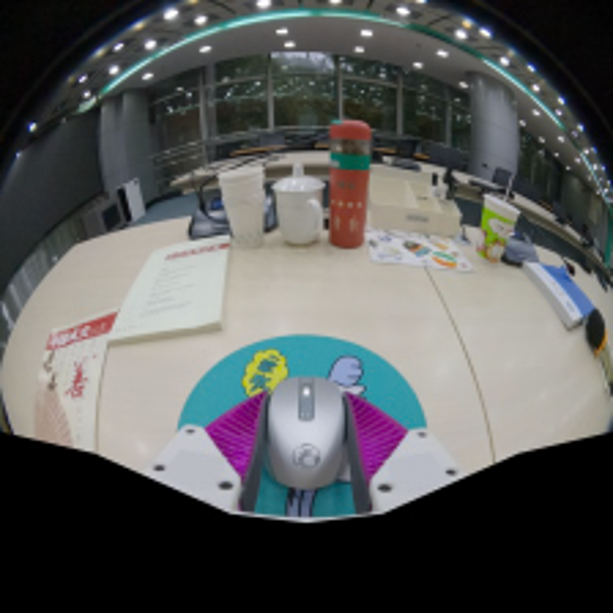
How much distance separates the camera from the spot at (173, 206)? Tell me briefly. The spot at (173, 206) sits about 3.39 m away.
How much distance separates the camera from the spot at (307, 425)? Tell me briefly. The spot at (307, 425) sits about 0.13 m away.
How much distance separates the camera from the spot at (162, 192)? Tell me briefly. The spot at (162, 192) sits about 4.15 m away.
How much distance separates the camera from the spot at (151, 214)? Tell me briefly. The spot at (151, 214) sits about 3.23 m away.
